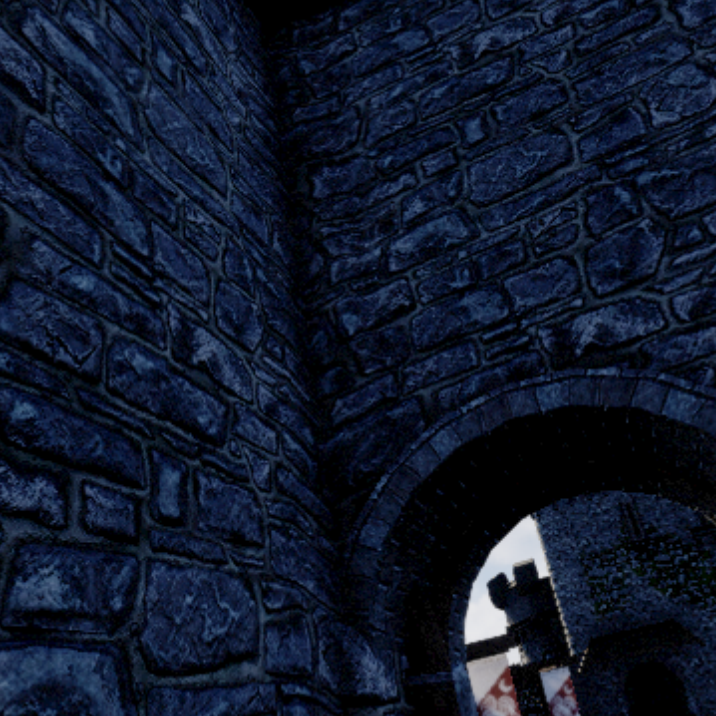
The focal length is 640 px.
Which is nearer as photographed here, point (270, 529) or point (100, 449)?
point (100, 449)

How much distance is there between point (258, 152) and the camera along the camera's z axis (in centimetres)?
643

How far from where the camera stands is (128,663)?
106 inches

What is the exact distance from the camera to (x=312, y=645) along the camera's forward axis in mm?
3959

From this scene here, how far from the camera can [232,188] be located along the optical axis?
5.57 metres

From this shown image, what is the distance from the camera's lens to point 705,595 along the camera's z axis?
98.4ft

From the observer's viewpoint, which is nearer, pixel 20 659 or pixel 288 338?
pixel 20 659

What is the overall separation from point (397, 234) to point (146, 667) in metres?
4.22

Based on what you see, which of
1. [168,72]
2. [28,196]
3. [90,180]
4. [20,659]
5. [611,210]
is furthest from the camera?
[168,72]

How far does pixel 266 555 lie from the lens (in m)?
3.91

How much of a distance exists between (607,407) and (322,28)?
5853mm

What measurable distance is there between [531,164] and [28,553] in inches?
187

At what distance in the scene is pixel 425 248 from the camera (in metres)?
5.70

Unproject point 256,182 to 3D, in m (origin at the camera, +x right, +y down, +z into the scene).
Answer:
(-0.88, -1.54, 6.11)

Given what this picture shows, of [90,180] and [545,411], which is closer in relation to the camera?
[90,180]

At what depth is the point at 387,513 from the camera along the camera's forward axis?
15.1 ft

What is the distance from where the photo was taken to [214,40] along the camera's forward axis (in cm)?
648

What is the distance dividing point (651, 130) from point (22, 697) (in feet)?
18.0

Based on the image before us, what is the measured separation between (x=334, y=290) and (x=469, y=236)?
1.31 meters

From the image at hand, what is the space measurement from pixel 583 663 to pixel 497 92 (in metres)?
32.1

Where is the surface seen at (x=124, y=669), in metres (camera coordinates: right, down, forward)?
(-0.97, 1.32, 2.66)

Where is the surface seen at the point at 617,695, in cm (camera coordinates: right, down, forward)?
(1327, 1722, 2971)

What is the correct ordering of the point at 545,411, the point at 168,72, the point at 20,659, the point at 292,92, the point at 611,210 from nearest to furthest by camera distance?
the point at 20,659 → the point at 545,411 → the point at 611,210 → the point at 168,72 → the point at 292,92
